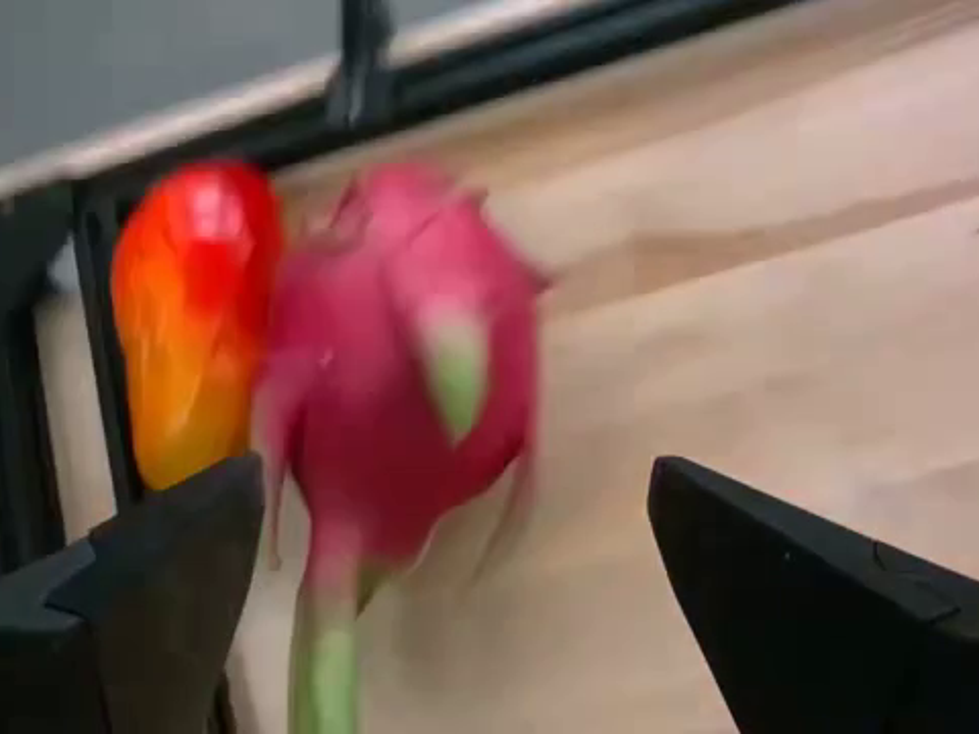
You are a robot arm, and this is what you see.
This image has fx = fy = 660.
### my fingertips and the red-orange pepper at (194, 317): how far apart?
Something like 16.5 centimetres.

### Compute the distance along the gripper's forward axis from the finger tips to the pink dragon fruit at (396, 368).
About 7.5 centimetres along the axis.

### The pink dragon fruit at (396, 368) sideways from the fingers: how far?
It's 1.4 centimetres to the left.

